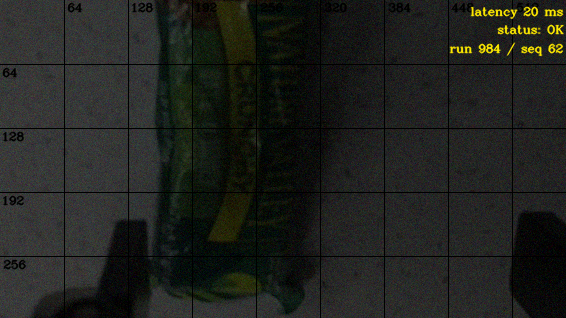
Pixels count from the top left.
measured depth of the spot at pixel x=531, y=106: 211 mm
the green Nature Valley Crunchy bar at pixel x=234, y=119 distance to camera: 175 mm
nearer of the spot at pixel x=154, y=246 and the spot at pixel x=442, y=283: the spot at pixel x=154, y=246
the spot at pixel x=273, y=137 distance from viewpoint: 179 mm
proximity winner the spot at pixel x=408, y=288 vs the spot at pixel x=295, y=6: the spot at pixel x=295, y=6
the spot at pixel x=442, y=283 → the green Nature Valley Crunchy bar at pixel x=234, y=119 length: 99 mm
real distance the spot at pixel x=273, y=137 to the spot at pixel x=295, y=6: 34 mm
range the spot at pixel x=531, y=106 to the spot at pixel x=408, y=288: 69 mm
